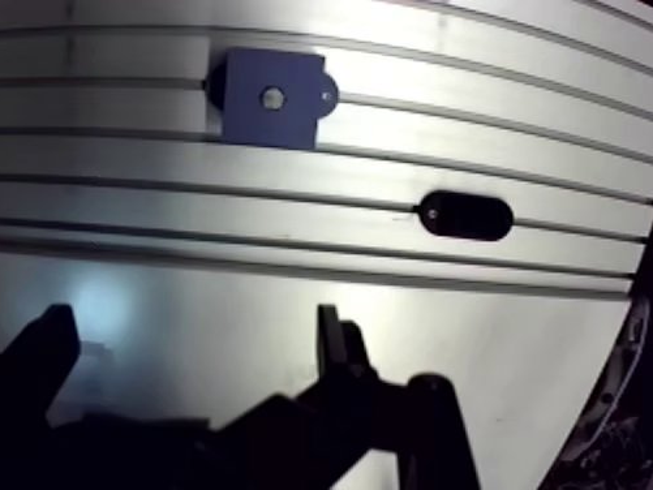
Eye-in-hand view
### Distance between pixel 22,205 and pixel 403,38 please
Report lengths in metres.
roughly 0.414 meters

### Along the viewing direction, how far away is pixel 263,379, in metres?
0.548 meters, roughly.

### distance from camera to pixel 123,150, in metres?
It's 0.442 meters away.

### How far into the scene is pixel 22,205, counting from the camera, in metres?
About 0.450 meters from the camera.

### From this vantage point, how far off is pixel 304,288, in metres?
0.503 meters, roughly.

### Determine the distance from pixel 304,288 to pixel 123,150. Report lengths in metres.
0.226 meters or so.

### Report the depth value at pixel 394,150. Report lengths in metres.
Roughly 0.468 meters.

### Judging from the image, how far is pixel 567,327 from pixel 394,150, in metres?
Around 0.316 meters, point to point.

